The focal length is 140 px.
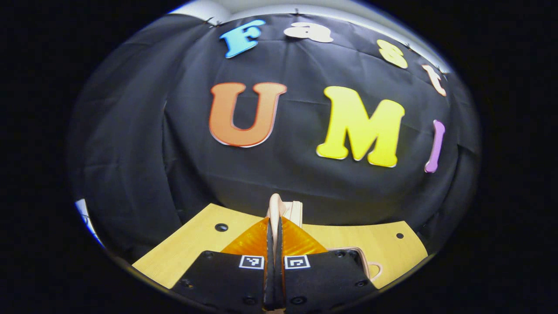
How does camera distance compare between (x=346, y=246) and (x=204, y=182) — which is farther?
(x=204, y=182)

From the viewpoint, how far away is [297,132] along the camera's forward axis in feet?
1.534

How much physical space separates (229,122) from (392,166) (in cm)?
67.6

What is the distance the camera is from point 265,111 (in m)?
0.470

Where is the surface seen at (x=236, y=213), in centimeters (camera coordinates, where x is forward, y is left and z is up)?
(57.5, 18.9, -27.6)

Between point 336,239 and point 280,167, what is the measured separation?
417 millimetres

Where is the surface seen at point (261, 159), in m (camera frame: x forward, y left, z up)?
(0.509, 0.061, 0.000)

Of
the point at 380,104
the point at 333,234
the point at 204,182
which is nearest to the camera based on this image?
the point at 380,104

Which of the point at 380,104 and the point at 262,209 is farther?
the point at 262,209

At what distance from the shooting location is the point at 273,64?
1.418 feet

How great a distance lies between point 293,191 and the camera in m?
0.517

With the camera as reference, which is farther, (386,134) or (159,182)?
(159,182)

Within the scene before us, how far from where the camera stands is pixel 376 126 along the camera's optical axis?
40.7cm

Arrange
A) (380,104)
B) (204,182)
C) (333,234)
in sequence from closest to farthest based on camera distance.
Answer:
(380,104) → (333,234) → (204,182)

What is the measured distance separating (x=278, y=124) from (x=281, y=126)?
0.047 feet

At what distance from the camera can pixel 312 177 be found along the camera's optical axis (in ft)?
1.613

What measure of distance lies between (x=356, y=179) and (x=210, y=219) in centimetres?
61.6

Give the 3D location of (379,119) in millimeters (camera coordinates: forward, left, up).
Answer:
(400, -376, 169)

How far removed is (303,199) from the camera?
0.519 metres

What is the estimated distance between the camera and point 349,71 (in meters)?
0.386

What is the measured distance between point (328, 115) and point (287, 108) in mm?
144

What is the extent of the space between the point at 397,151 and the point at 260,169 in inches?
22.07

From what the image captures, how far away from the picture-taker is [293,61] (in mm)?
418
